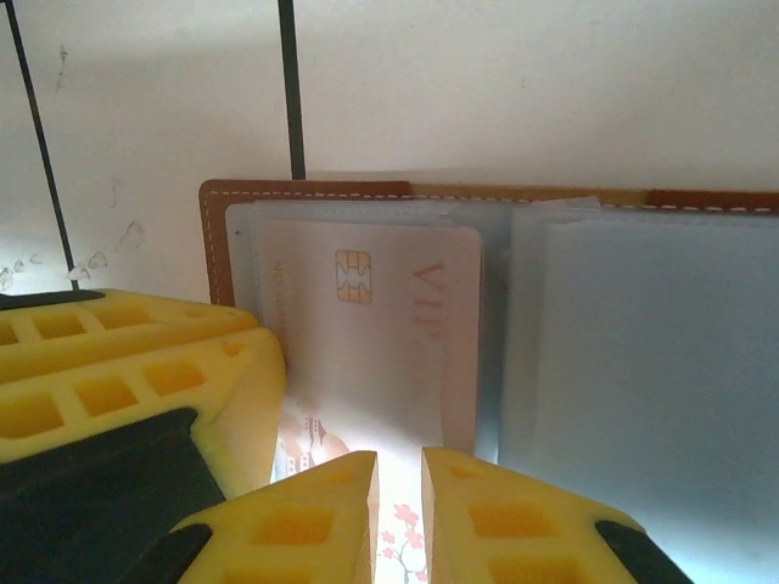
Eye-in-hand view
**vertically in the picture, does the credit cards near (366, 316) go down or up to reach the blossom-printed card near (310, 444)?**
down

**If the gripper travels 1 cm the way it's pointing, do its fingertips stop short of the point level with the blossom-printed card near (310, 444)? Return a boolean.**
true

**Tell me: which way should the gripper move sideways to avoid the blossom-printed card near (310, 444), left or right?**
right

